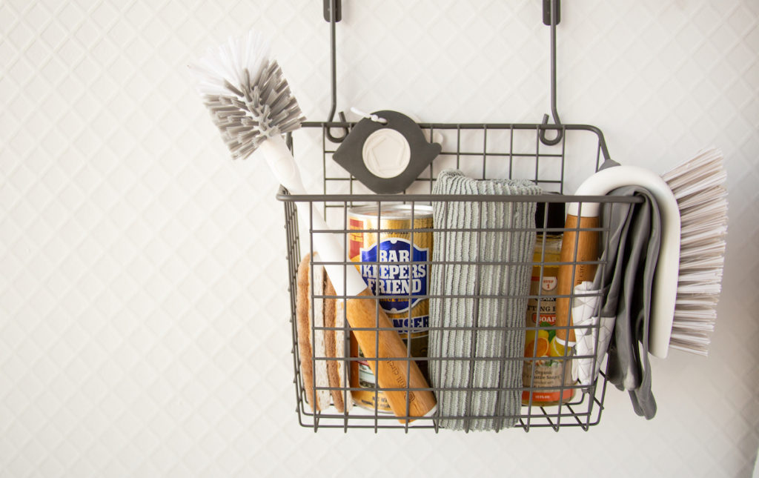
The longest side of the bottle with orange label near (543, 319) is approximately 172 mm.
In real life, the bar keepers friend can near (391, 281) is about 166 mm long.
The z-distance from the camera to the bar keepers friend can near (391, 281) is 494 mm.
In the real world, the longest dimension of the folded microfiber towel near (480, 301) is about 199 mm.
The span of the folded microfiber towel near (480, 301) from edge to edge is 77 mm.
